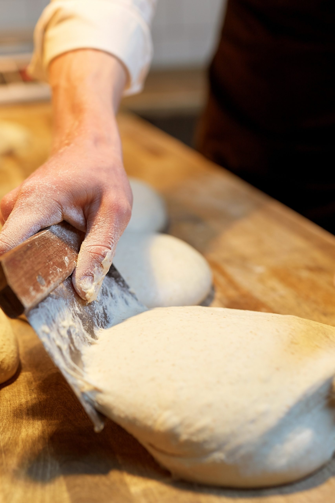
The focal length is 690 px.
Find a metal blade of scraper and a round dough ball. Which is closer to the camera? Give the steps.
Metal blade of scraper: at (82, 329), depth ~ 53.6 cm
Round dough ball: at (162, 269), depth ~ 69.7 cm
Depths: 53.6 < 69.7
Closer to the camera: metal blade of scraper
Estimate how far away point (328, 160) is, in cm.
87.2
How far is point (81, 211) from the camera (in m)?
0.583
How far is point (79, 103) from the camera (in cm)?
66.2
